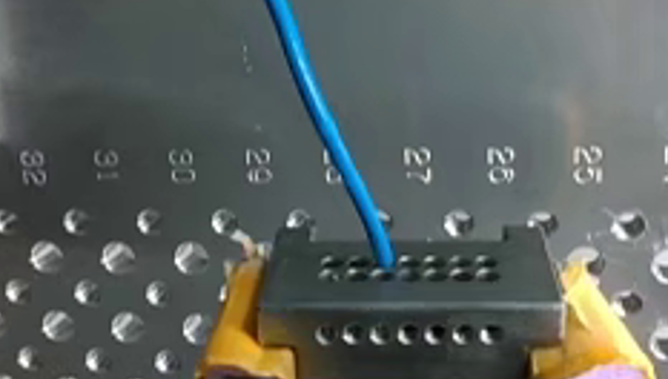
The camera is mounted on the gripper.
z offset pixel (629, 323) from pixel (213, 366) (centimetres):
9
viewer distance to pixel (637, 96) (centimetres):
19
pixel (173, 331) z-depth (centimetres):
24
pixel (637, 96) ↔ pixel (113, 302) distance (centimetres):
15
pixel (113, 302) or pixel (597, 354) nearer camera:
pixel (597, 354)
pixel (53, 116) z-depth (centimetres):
22
